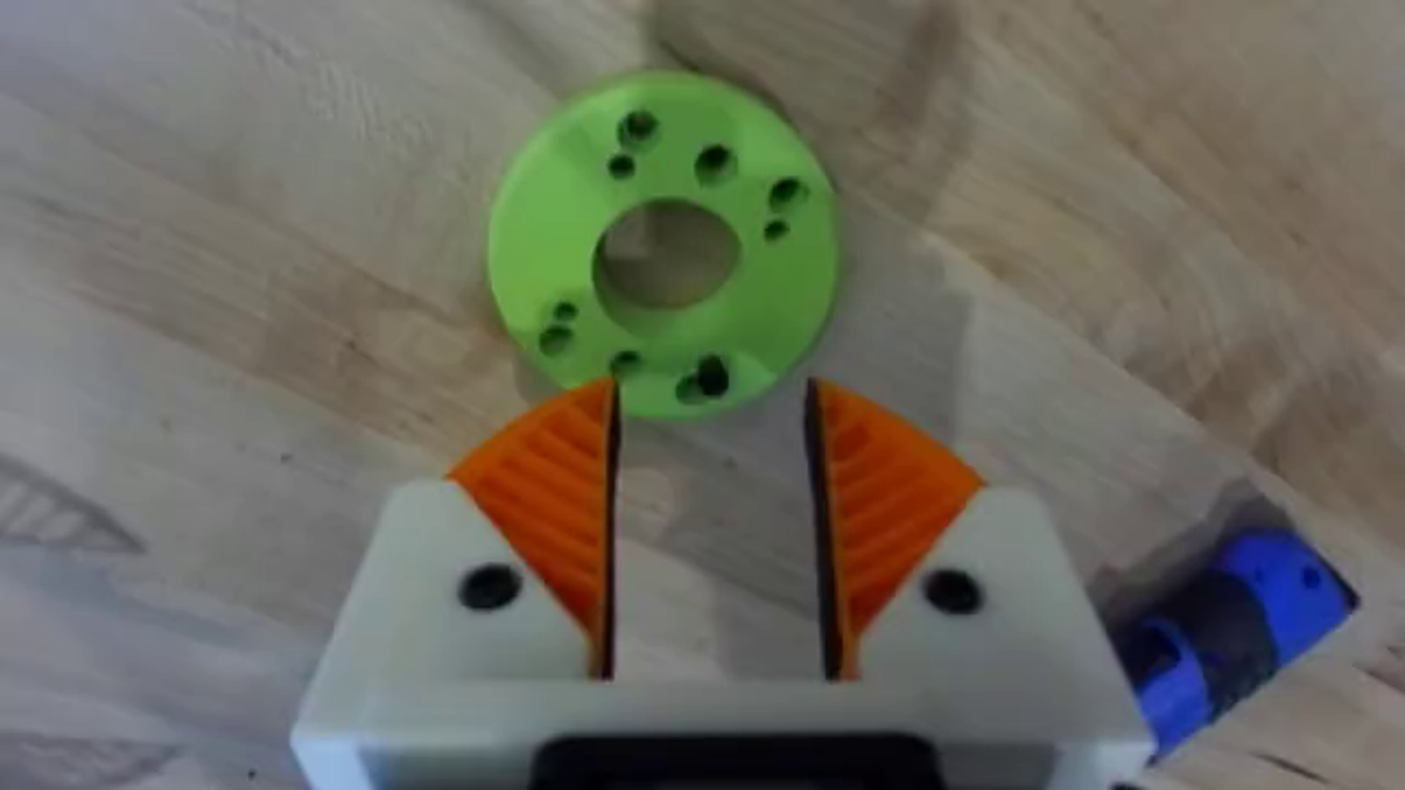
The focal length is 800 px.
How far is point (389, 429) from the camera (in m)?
0.24
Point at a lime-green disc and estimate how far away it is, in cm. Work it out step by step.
Pixel: (666, 139)
Edges: (505, 177), (829, 311)
Span in pixels = sqrt((829 - 505)^2 + (311 - 177)^2) = 351 px
Real span: about 8.6 cm
Distance from the camera = focal length * real span / span in pixels = 800 * 8.6 / 351 = 19.6 cm
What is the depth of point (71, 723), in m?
0.29
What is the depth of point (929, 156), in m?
0.21
